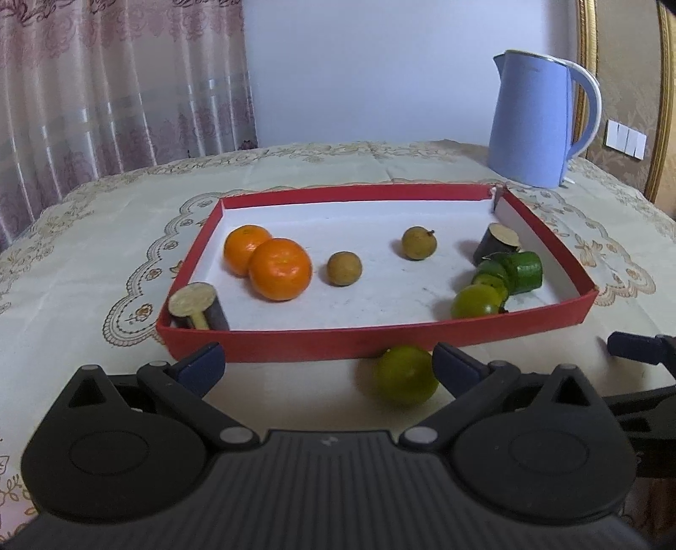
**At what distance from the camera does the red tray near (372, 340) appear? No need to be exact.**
~17 cm

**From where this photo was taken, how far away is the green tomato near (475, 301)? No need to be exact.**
~18 cm

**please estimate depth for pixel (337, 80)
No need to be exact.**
~101 cm

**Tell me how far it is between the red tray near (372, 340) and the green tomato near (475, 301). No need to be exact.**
~7 cm

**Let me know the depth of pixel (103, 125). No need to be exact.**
~66 cm

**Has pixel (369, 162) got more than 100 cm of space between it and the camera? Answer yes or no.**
no

